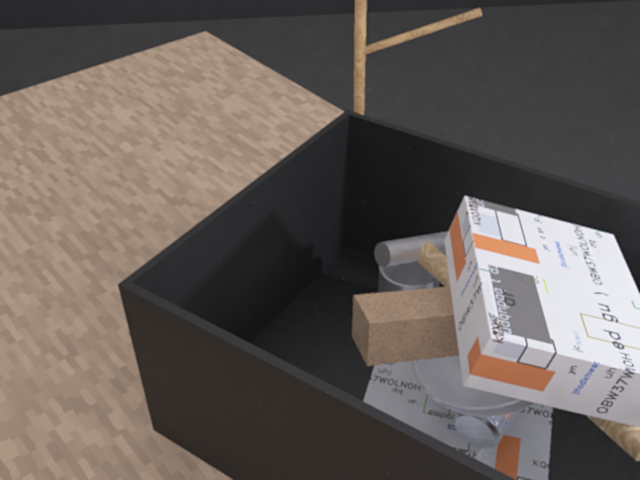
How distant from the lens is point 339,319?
39.05 inches

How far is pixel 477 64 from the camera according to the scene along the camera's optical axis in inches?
116.41

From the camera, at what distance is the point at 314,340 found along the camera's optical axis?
0.963 m

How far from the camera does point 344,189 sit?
1.033 metres

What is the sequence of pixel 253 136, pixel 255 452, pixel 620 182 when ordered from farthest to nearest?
pixel 620 182 → pixel 253 136 → pixel 255 452

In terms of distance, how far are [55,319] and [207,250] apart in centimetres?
31.1

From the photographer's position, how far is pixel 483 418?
2.628 feet

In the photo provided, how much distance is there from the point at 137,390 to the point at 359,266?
1.140 ft

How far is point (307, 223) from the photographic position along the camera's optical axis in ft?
3.213

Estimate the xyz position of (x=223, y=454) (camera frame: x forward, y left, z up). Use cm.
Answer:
(79.1, 10.0, -22.1)

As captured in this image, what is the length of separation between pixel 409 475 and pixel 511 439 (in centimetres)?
26.8

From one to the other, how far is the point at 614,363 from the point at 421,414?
0.952ft

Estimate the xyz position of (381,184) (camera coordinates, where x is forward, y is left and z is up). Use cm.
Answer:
(100.4, -8.0, 7.3)

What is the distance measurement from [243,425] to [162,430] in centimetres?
15.9

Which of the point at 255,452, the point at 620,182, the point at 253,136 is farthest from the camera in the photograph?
the point at 620,182

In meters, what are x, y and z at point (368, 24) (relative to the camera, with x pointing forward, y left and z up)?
(3.273, -0.207, 0.920)

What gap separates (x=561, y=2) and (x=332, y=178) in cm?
281.0

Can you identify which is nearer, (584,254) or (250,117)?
(584,254)

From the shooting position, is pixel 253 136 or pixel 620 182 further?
pixel 620 182

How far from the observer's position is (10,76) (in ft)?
9.674

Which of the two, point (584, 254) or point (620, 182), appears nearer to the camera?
point (584, 254)

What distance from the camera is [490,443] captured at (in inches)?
31.98

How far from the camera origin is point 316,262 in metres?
1.039
